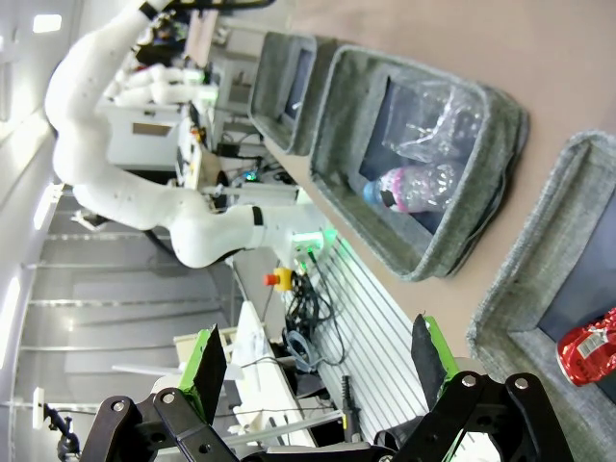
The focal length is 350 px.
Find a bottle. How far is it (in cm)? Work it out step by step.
Position in the image: (411, 188)
Endpoints: (412, 165), (416, 212)
Size in the image = √((416 - 412)² + (212 - 165)²) = 47 px
True size ≈ 5.6 cm
Distance from the camera = focal length · true size / size in the image = 350 · 5.6 / 47 = 41.7 cm
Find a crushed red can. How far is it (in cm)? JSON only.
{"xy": [587, 350], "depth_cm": 21.1}
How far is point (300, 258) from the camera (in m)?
0.949
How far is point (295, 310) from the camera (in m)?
1.039
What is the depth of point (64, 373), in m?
2.429
